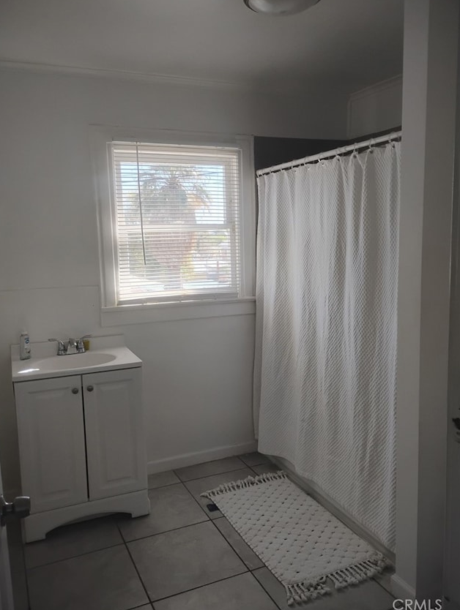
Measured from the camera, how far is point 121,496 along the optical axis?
2.65 metres

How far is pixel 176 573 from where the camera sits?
225cm

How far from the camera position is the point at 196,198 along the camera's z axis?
10.4 ft

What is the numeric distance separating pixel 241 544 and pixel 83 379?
1.12 m

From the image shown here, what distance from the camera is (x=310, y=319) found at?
9.06 feet

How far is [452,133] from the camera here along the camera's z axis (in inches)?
70.9

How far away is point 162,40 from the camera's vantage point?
7.98 feet

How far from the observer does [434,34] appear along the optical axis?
1.73 meters

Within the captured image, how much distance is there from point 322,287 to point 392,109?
1291mm

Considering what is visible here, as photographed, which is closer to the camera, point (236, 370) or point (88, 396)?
point (88, 396)

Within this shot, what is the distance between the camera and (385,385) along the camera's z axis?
7.35 ft

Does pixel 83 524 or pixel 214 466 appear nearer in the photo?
pixel 83 524

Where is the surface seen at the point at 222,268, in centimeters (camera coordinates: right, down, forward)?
(-5, -24, 332)

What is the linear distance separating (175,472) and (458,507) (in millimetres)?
1953

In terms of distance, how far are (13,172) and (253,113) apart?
60.0 inches

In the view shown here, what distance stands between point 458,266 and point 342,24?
133 cm

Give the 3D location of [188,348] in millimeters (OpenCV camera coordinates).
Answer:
(-268, 282, 3249)

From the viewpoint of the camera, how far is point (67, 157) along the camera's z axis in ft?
9.29

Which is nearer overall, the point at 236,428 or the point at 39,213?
the point at 39,213

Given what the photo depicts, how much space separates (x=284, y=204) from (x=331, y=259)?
2.00ft

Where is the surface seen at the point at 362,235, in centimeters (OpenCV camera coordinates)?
(61, -32, 230)

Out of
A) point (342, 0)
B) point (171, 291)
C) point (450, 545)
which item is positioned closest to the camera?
point (450, 545)

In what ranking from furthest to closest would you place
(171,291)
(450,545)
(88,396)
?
(171,291) > (88,396) > (450,545)
